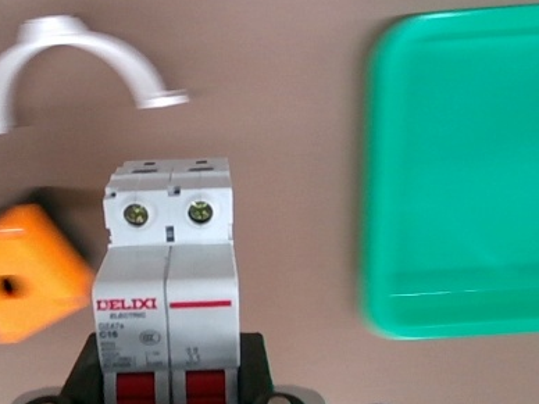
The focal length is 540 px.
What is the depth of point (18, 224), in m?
0.369
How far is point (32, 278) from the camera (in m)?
0.373
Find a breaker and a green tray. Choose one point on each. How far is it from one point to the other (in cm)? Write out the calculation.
Breaker: at (166, 290), depth ≈ 13.6 cm
Green tray: at (507, 190), depth ≈ 42.1 cm
Offset in the image plane ≈ 24.6 cm
Depth offset = 42.1 − 13.6 = 28.5 cm
Straight-line distance = √(offset in the image plane² + depth offset²) = √(24.6² + 28.5²) = 37.6 cm
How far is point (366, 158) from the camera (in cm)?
41.0
